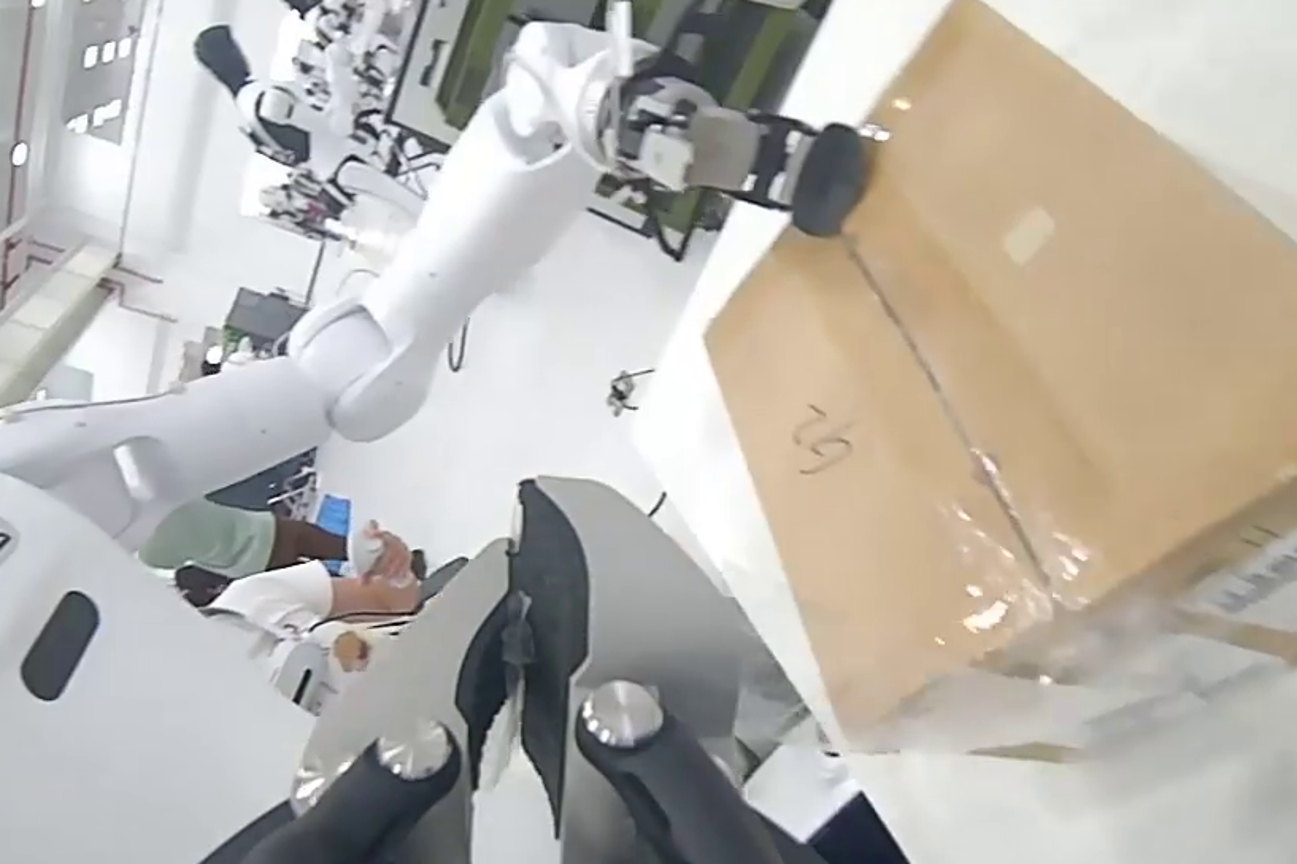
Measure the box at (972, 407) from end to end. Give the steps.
Real span ≈ 34.7 cm
Edge pixels: (776, 244), (1285, 668)
Apparent span = sqrt((1285 - 776)^2 + (668 - 244)^2) = 662 px
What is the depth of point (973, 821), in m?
0.452
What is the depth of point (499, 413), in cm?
331.8
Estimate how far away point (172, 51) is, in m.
5.534
